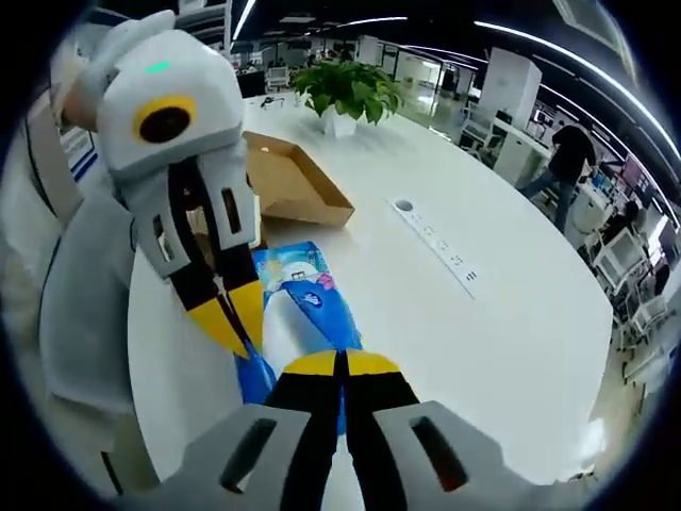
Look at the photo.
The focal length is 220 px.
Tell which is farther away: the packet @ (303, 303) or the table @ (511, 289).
The table

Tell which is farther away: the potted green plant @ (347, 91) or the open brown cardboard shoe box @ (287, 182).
The potted green plant

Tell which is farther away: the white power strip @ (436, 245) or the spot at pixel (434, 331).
The white power strip @ (436, 245)

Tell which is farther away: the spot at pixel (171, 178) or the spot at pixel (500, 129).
The spot at pixel (500, 129)

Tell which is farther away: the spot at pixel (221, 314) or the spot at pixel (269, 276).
The spot at pixel (269, 276)

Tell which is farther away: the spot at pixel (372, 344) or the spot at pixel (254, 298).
The spot at pixel (372, 344)

